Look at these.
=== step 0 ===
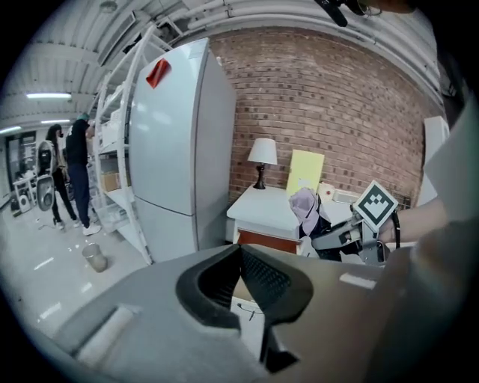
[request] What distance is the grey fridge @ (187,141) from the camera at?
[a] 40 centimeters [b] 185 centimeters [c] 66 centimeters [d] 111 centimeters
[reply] [a]
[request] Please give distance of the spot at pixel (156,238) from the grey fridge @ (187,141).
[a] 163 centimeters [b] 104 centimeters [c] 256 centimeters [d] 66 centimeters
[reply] [d]
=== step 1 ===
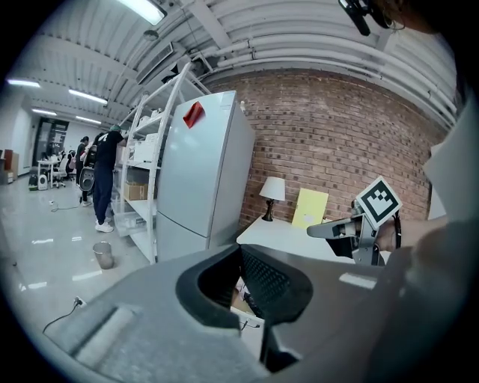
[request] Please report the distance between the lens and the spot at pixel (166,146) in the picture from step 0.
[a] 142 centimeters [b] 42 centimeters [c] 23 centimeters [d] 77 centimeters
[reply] [b]
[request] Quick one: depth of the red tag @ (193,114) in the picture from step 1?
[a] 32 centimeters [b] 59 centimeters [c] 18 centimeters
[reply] [b]
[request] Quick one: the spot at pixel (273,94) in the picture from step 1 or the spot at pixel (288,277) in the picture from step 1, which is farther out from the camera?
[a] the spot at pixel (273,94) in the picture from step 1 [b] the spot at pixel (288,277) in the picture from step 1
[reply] [a]
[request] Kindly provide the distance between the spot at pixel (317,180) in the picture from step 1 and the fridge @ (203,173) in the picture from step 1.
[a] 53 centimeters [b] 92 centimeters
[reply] [b]
